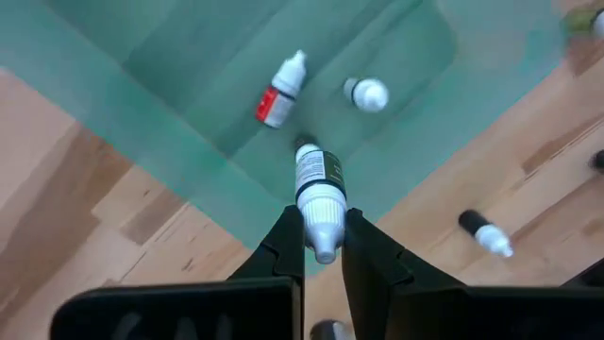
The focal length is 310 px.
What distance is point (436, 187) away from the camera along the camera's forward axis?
0.243 m

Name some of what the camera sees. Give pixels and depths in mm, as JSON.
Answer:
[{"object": "red-labelled bottle", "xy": [276, 94], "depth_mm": 181}]

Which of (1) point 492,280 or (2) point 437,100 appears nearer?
(2) point 437,100

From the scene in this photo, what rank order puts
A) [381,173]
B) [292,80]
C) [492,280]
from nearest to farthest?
[292,80]
[381,173]
[492,280]

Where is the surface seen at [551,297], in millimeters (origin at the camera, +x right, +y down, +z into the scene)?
(29, 14, 35)

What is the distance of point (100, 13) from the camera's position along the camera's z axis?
17.4 centimetres

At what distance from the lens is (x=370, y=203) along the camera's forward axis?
0.241 m

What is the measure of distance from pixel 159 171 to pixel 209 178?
0.034m

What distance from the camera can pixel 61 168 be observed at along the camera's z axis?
0.206m

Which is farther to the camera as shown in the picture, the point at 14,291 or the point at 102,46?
the point at 14,291

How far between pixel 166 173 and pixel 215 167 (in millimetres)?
34

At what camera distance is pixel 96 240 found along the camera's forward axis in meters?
0.229

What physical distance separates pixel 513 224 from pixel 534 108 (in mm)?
102

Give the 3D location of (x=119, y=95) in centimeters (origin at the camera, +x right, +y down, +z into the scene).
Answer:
(-11.7, -4.9, 19.2)

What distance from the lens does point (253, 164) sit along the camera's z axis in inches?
8.61

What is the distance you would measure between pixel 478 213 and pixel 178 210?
241 millimetres

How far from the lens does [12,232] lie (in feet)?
0.725

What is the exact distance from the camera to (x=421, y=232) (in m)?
0.258
